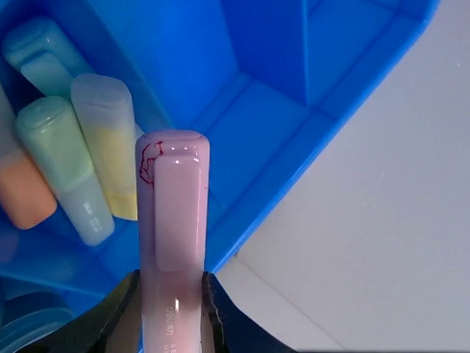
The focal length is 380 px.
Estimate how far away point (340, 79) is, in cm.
22.8
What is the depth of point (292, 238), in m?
0.46
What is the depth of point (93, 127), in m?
0.15
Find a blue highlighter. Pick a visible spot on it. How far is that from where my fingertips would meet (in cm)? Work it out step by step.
Where the fingertips would meet: pixel (170, 273), depth ≈ 14.9 cm
Blue highlighter: pixel (37, 48), depth ≈ 13.2 cm
Forward = object depth - fingertip depth = 13.2 - 14.9 = -1.7 cm
Right of the fingertips ≈ -4.6 cm
Down from the fingertips ≈ -8.1 cm
Straight-line distance = sqrt(forward^2 + right^2 + down^2) = sqrt((-1.7)^2 + (-4.6)^2 + (-8.1)^2) = 9.5 cm
